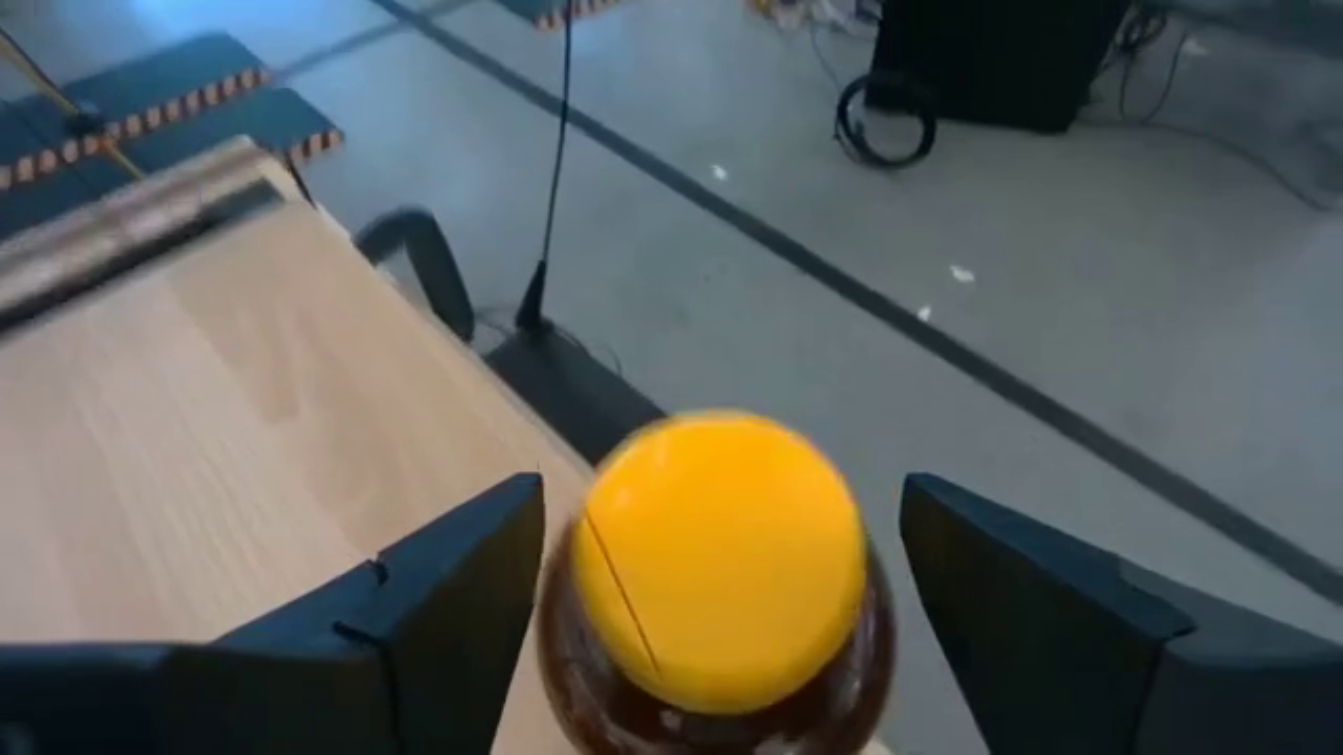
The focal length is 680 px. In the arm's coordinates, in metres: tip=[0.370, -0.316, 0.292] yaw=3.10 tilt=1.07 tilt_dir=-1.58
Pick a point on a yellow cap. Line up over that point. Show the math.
Yellow cap: at (722, 548)
Where the gripper would land: (722, 724)
Gap right in the picture ≈ -0.002 m
Gap up in the picture ≈ -0.013 m, ignoring height (the point only appears above the landing spot because of the viewpoint)
Picture right, in the arm's axes = (cos(yaw), sin(yaw)) = (cos(3.10), sin(3.10)) = (-0.999, 0.042)
Picture up, in the arm's axes = (-sin(yaw), cos(yaw)) = (-0.042, -0.999)
Move = gap right · picture right + gap up · picture up = -0.002 · (-0.999, 0.042) + (-0.013) · (-0.042, -0.999) = (0.003, 0.013) m
Goal = tip + move = (0.370, -0.316) + (0.003, 0.013) = (0.373, -0.303) m
Distance to move = √(0.003² + 0.013²) = 0.013 m
Lined up already (within 0.02 m)? 0.013 < 0.02, so yes
